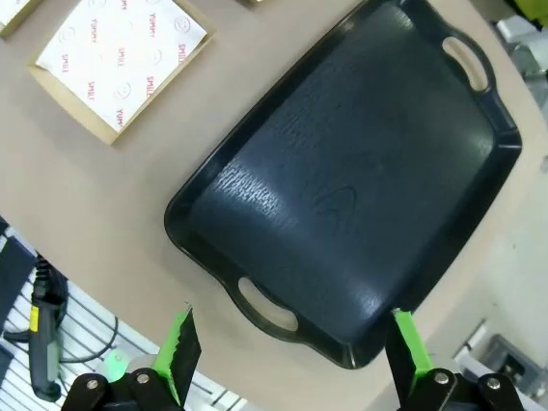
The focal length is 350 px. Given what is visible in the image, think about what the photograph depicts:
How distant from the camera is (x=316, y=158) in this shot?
35.4 centimetres

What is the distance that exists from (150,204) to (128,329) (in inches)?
9.96

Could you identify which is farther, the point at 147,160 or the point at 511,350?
the point at 511,350

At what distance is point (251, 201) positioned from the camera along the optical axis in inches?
13.55

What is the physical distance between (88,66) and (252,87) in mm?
170

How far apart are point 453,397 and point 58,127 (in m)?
0.370

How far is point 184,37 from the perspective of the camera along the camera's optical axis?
31.1cm

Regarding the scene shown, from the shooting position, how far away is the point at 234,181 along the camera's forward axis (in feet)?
1.111

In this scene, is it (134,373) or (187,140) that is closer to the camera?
(134,373)

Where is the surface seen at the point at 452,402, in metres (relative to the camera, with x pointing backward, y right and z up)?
(-0.079, 0.050, -0.055)

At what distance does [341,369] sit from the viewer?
398 millimetres

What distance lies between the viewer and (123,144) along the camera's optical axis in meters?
0.316

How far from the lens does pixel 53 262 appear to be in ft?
1.023

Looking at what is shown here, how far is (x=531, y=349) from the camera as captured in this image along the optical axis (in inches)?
72.11

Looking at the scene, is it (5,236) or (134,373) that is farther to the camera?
(5,236)

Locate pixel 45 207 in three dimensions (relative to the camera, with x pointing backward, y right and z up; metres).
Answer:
(-0.304, -0.233, 0.000)

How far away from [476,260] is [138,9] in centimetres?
51.4

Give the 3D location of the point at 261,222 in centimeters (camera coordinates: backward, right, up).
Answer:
(-34.9, -1.2, -1.7)

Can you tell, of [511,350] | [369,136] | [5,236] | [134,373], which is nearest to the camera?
[134,373]

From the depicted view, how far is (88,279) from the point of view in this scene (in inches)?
12.72

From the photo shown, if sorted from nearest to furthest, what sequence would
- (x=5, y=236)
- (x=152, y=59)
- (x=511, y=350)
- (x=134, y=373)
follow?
(x=134, y=373) < (x=152, y=59) < (x=5, y=236) < (x=511, y=350)

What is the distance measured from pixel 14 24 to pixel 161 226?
279mm

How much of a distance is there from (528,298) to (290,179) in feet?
7.186
